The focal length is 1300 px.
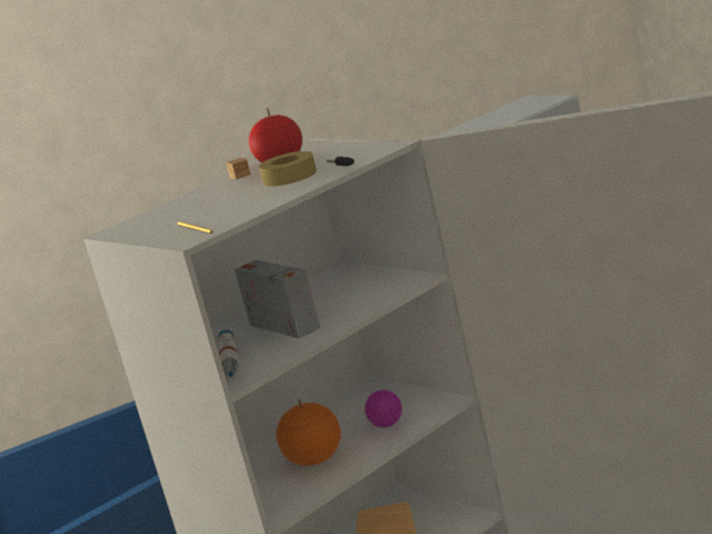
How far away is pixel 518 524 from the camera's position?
60.89 inches

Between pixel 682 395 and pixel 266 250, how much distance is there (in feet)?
1.618

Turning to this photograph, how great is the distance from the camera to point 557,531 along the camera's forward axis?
1534mm

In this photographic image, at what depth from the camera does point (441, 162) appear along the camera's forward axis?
1.405 meters

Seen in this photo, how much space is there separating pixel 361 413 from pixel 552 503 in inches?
9.72

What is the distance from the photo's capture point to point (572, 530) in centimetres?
152.8

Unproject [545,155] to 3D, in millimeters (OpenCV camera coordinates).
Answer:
(199, -117, 1368)

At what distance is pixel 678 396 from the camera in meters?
1.426

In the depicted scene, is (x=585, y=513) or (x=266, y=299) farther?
(x=585, y=513)

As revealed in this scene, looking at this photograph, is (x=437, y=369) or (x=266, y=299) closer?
(x=266, y=299)

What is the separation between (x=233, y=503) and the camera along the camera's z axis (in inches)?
52.26

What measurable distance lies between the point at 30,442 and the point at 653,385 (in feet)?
5.273

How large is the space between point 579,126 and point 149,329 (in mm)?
488

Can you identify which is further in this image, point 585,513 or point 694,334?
point 585,513

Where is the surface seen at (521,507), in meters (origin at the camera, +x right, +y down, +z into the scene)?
(0.195, 0.284, 1.537)

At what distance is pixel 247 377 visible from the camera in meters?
1.298

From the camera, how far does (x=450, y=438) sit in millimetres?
1561
